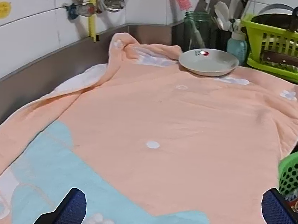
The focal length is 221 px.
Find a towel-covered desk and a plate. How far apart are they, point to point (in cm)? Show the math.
Towel-covered desk: pixel (158, 127), depth ~ 41.5 cm
Plate: pixel (208, 62), depth ~ 67.9 cm
Gap across the image ~ 25.0 cm
Depth gap = 67.9 - 41.5 = 26.4 cm
Straight-line distance = sqrt(gap across the image**2 + depth gap**2) = sqrt(25.0**2 + 26.4**2) = 36.4 cm
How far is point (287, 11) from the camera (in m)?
0.511
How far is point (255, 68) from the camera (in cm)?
59.3
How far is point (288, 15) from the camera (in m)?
0.492
